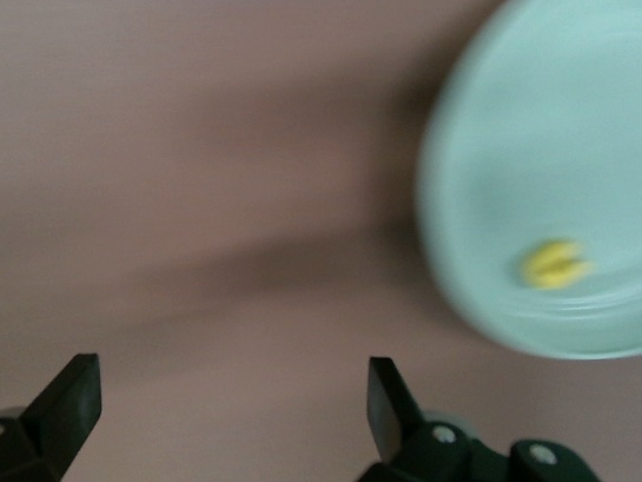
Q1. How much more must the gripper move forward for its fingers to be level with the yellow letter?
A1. Approx. 69 millimetres

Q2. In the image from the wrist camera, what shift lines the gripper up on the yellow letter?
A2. Right 157 millimetres / up 19 millimetres

